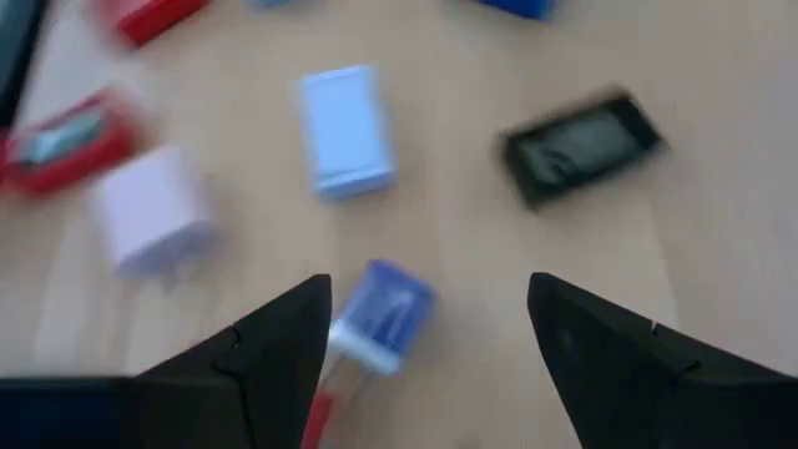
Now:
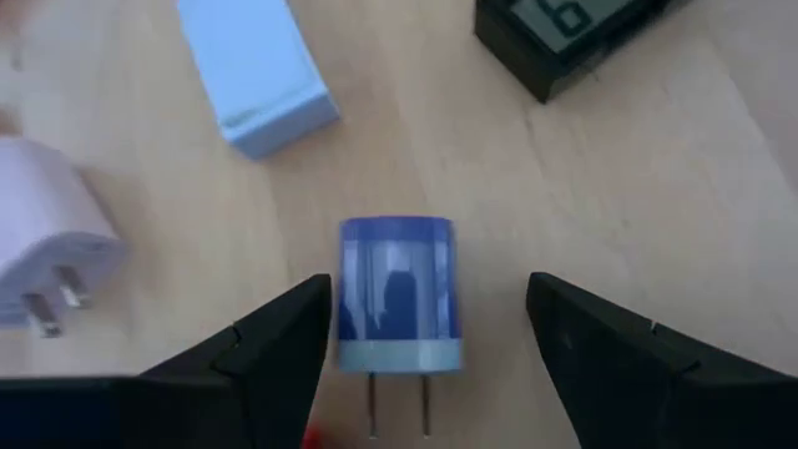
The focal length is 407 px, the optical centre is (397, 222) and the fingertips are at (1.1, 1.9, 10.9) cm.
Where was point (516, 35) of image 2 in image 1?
[522, 164]
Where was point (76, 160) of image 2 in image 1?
[203, 169]
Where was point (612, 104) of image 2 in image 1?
[577, 222]
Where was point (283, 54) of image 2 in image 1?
[369, 139]
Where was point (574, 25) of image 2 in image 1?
[561, 168]
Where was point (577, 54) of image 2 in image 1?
[560, 187]
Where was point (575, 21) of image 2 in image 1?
[563, 165]
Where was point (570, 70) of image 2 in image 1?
[553, 196]
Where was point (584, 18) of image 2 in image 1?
[569, 164]
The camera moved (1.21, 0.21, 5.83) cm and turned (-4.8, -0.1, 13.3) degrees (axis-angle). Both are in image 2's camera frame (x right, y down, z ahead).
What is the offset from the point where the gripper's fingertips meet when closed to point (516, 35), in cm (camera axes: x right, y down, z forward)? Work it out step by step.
Same point in image 1: (522, 164)
Lens distortion: small
Corrected for the turn = (522, 164) rotated by (4.8, 0.1, -13.3) degrees = (504, 101)
Disparity in y = 101 - 35 = 66 px
Pixels from centre = 101 - 222 = -121 px
Depth = (focal length * move down - pixels from centre * move ahead) / disparity = (407 * 0.21 - (-121) * 5.83) / 66 = (85.47 - (-705.43)) / 66 = 790.9 / 66 = 12.0 cm
Right of the camera = (x - centre x) * depth / focal length = (516 - 397) * 12.0 / 407 = 3.5 cm
Down from the camera = (y - centre y) * depth / focal length = (35 - 222) * 12.0 / 407 = -5.5 cm
Offset = (right, down, depth) - fingertips = (3.5, -5.5, 12.0) - (1.1, 1.9, 10.9) = (2.4, -7.4, 1.1) cm
If I closed now, would that point be between the fingertips? no
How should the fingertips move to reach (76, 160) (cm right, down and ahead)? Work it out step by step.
Same point in image 1: (203, 169)
Lens distortion: small
Corrected for the turn = (203, 169) rotated by (4.8, 0.1, -13.3) degrees = (191, 181)
Disparity in x = 191 - 76 = 115 px
Pixels from centre = 191 - 397 = -206 px
Depth = (focal length * move right - pixels from centre * move ahead) / disparity = (407 * 1.21 - (-206) * 5.83) / 115 = (492.47 - (-1200.98)) / 115 = 1693.45 / 115 = 14.7 cm
Right of the camera = (x - centre x) * depth / focal length = (76 - 397) * 14.7 / 407 = -11.6 cm
Down from the camera = (y - centre y) * depth / focal length = (160 - 222) * 14.7 / 407 = -2.2 cm
Offset = (right, down, depth) - fingertips = (-11.6, -2.2, 14.7) - (1.1, 1.9, 10.9) = (-12.7, -4.1, 3.8) cm
If I closed now, would that point be between the fingertips? no
